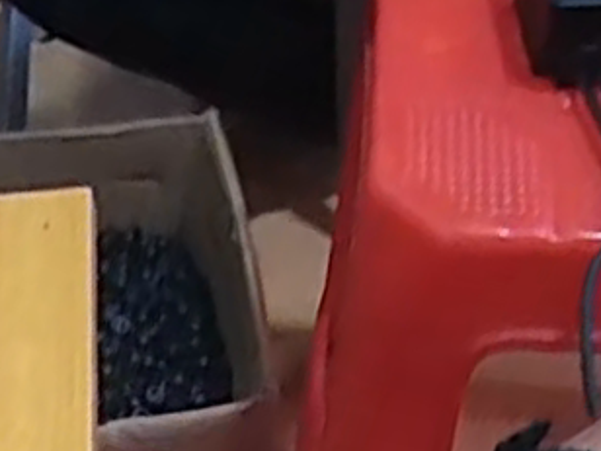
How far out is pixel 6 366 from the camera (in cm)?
45.4

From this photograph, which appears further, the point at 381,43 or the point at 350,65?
the point at 350,65

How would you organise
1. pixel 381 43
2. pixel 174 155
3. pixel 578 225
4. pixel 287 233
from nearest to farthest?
pixel 578 225 → pixel 381 43 → pixel 174 155 → pixel 287 233

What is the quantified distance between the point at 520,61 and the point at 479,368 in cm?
15.3

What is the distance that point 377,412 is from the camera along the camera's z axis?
24.58 inches

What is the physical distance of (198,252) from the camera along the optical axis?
42.15 inches

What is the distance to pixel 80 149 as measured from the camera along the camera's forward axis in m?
0.99

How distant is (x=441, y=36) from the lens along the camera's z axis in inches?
25.41

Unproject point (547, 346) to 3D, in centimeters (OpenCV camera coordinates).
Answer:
(11.7, 5.7, 58.0)

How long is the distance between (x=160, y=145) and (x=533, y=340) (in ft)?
1.58

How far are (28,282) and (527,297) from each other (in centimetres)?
22.3

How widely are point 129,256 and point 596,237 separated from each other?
21.86 inches

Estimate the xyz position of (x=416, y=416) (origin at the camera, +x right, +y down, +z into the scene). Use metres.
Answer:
(0.057, 0.095, 0.607)

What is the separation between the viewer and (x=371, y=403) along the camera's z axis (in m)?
0.62

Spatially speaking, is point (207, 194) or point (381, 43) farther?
point (207, 194)

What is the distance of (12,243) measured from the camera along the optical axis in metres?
0.49

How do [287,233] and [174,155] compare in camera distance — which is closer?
[174,155]

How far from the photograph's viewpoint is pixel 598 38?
580 millimetres

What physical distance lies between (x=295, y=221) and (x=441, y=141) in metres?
0.61

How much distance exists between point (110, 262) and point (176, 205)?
0.08 m

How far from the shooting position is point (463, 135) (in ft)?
1.93

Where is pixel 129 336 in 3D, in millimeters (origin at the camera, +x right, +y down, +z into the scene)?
(-131, 86, 957)

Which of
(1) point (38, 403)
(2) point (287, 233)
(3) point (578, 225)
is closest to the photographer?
(1) point (38, 403)
